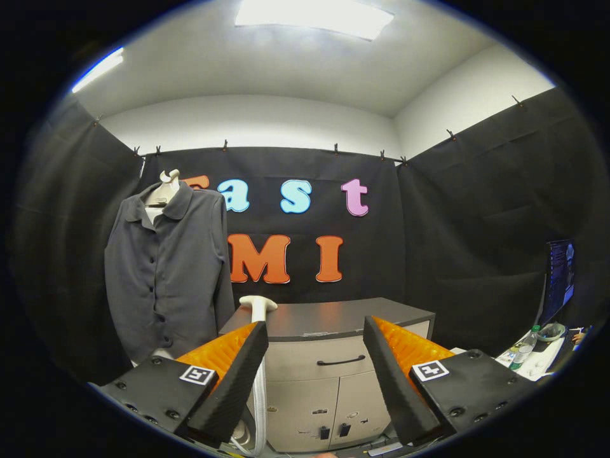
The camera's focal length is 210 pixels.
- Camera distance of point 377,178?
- It's 149.0 centimetres away.
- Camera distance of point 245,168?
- It's 136.8 centimetres away.
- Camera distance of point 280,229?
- It's 130.0 centimetres away.
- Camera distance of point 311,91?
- It's 201.1 centimetres away.
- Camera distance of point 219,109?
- It's 185.3 centimetres away.
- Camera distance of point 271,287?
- It's 122.3 centimetres away.
